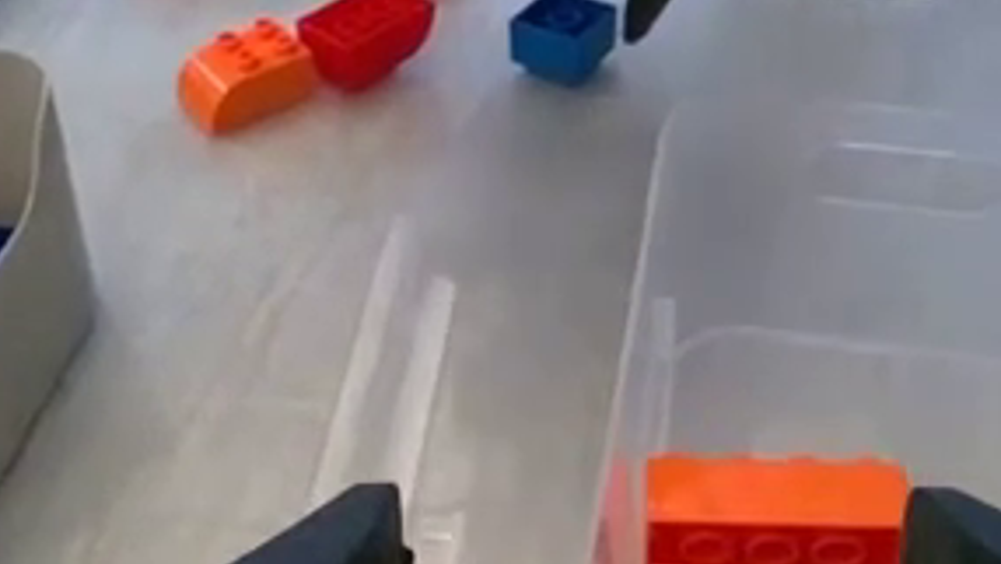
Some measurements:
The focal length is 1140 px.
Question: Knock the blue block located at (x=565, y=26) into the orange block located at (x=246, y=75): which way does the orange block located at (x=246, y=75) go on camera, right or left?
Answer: left

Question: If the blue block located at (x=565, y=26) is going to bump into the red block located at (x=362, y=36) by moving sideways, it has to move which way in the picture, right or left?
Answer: left

